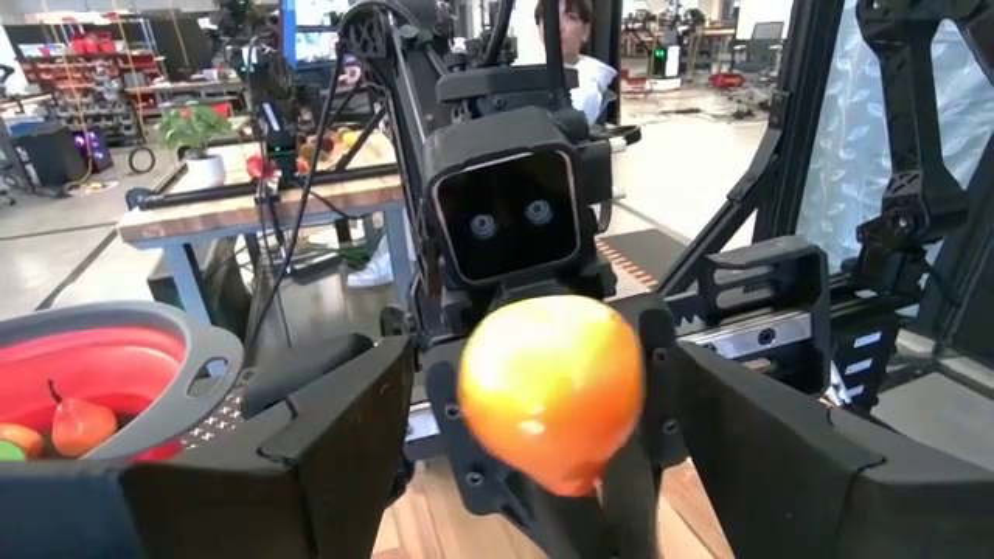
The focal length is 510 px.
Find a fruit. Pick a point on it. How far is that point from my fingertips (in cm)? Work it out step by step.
Where the fingertips would meet: at (547, 371), depth ≈ 11.0 cm
Fruit: at (550, 367), depth ≈ 8.6 cm
Forward = object depth − fingertip depth = 8.6 − 11.0 = -2.4 cm
Right of the fingertips ≈ -0.2 cm
Down from the fingertips ≈ -0.5 cm
Total distance = √(forward² + right² + down²) = √((-2.4)² + (-0.2)² + (-0.5)²) = 2.5 cm
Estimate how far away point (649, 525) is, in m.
0.11
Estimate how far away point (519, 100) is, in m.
0.21
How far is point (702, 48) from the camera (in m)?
6.02
